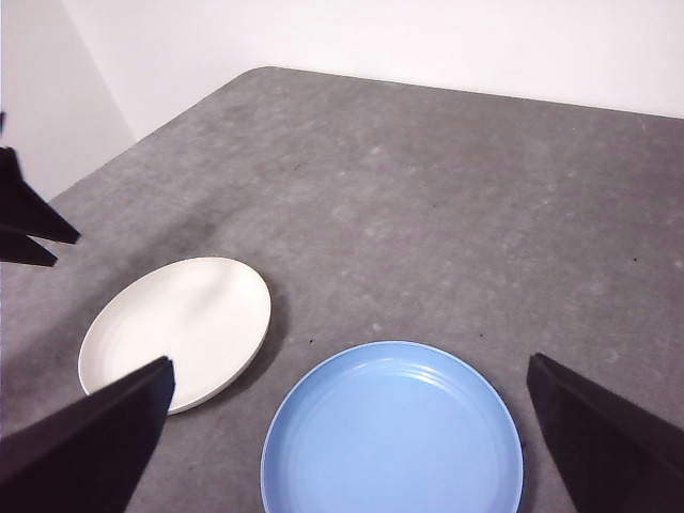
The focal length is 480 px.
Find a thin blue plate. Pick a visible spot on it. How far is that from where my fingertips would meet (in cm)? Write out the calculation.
Where the fingertips would meet: at (354, 370), depth ≈ 12.3 cm
Thin blue plate: at (392, 428), depth ≈ 40.2 cm
Forward = object depth − fingertip depth = 40.2 − 12.3 = 27.9 cm
Right of the fingertips ≈ 3.4 cm
Down from the fingertips ≈ 11.5 cm
Straight-line distance = √(forward² + right² + down²) = √(27.9² + 3.4² + 11.5²) = 30.4 cm
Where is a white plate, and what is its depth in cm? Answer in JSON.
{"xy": [198, 312], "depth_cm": 53.0}
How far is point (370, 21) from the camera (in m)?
0.820
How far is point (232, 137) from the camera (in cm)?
81.9
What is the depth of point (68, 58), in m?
1.256
